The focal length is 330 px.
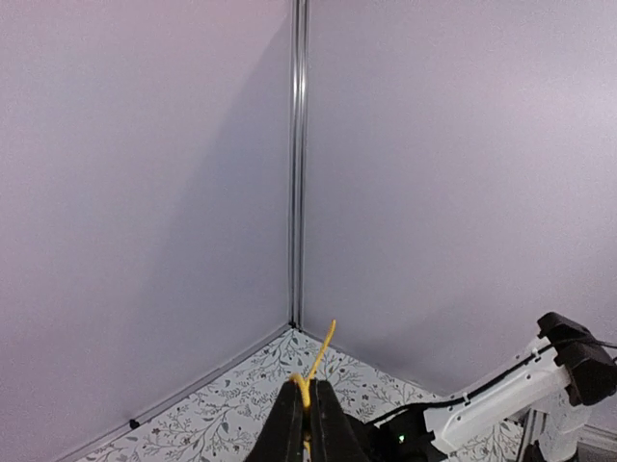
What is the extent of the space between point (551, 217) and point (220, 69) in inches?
27.87

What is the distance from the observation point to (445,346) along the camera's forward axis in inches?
28.18

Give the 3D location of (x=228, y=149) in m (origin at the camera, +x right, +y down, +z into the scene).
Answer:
(-0.162, -0.161, 0.663)

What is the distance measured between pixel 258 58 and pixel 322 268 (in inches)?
22.05

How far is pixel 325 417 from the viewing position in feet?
0.23

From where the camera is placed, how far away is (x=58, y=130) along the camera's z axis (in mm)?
383

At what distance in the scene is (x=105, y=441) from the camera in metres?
0.51

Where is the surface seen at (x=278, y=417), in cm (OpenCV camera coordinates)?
(-0.7, 4.6, 7.0)

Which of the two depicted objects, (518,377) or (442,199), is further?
(442,199)

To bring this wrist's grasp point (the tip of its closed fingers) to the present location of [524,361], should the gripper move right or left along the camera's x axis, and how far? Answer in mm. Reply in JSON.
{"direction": "right", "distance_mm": 252}

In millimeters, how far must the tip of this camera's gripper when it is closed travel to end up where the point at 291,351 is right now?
809

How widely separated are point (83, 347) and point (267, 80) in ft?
2.22

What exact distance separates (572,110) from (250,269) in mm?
787

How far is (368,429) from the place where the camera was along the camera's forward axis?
14.18 inches

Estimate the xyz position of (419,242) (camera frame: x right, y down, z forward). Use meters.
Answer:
(0.253, 0.034, 0.697)

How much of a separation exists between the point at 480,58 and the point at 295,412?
66.3 cm

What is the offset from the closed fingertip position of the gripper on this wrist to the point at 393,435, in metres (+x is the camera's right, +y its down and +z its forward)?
(0.112, 0.214, 0.256)

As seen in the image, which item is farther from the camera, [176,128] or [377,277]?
[377,277]

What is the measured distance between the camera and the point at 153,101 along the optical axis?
0.50 m

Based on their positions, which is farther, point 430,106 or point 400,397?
point 400,397

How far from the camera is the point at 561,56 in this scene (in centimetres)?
41.2

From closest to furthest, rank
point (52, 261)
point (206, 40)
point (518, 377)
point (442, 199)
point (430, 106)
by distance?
point (518, 377)
point (52, 261)
point (206, 40)
point (430, 106)
point (442, 199)

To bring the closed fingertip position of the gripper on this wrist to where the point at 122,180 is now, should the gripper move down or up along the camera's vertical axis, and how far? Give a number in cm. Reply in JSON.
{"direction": "up", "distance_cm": 13.0}

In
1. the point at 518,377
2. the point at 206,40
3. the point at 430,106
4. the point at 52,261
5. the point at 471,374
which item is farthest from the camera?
the point at 471,374

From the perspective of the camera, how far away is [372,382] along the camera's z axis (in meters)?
0.74

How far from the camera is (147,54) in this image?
0.46m

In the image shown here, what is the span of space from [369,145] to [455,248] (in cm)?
29.4
